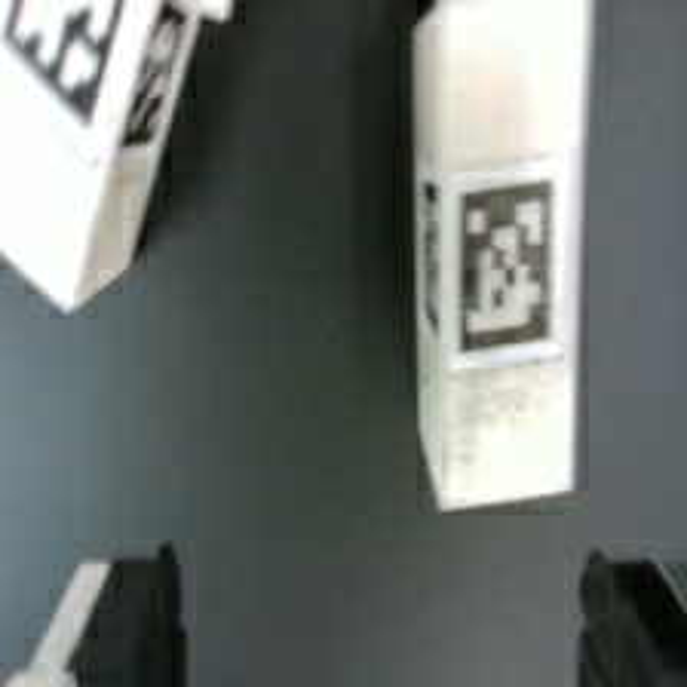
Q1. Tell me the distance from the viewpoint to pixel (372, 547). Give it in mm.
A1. 147 millimeters

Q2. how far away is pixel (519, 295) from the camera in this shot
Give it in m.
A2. 0.108 meters

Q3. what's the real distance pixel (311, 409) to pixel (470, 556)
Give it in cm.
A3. 5.6 centimeters

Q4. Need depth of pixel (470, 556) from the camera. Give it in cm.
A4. 14.9 centimeters

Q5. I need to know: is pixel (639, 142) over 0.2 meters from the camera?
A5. No

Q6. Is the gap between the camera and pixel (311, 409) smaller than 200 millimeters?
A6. Yes

